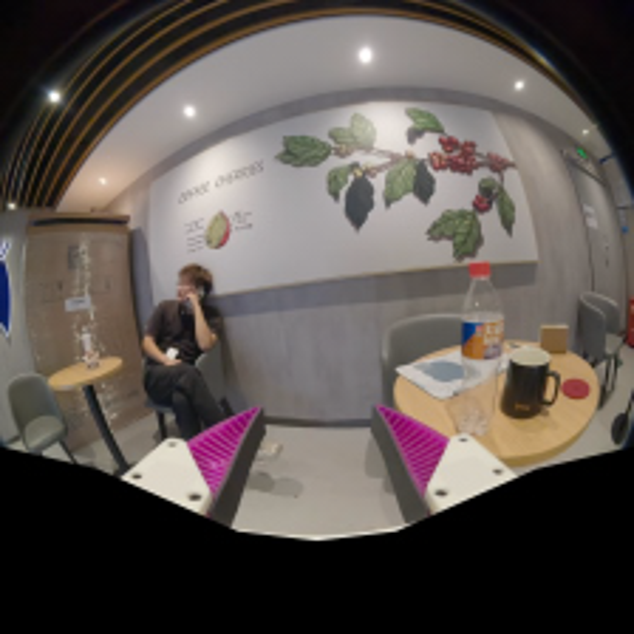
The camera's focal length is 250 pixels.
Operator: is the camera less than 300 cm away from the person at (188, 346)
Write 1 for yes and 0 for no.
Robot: 1
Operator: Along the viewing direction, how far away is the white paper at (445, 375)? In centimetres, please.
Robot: around 50.5 cm
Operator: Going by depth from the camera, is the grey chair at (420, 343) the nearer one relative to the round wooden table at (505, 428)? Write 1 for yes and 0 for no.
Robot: 0
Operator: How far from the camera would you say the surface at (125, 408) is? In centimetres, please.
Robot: around 165.1 cm
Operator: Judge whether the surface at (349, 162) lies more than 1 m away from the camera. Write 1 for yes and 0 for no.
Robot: 1
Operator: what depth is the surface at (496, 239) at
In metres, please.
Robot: around 1.172 m
